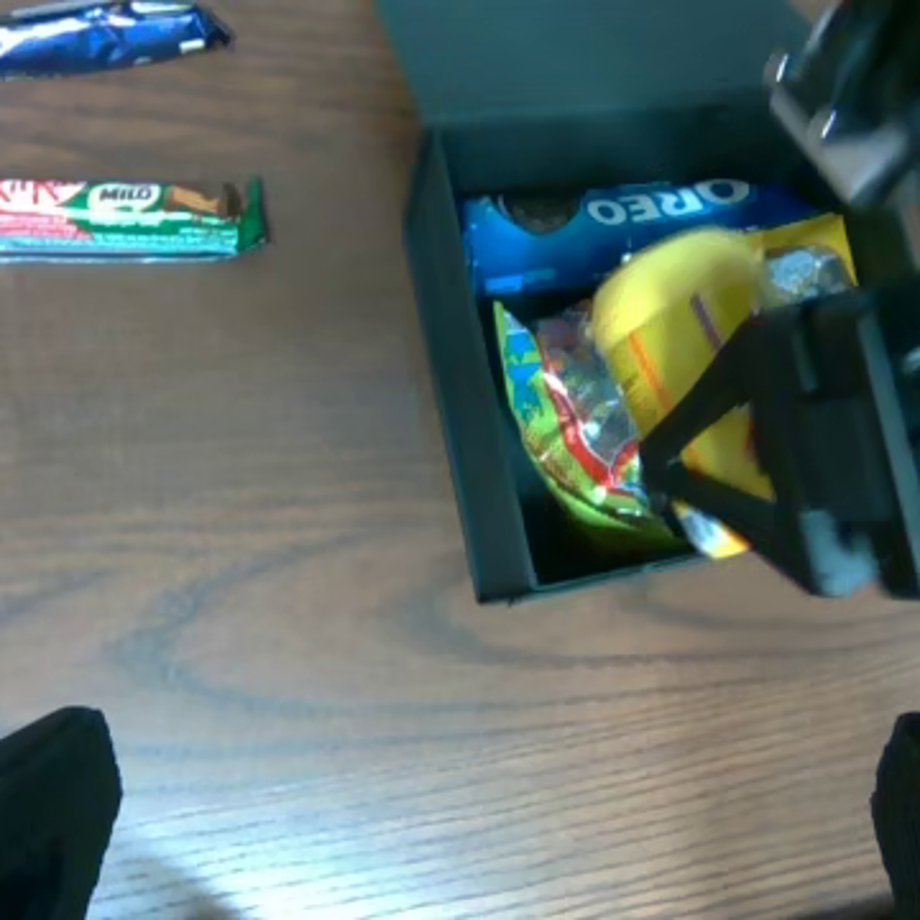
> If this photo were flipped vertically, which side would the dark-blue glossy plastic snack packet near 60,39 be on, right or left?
left
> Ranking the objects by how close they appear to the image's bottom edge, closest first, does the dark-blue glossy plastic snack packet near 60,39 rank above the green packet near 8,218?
no
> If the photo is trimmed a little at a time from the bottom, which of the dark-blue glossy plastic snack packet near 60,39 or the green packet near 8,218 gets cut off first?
the green packet
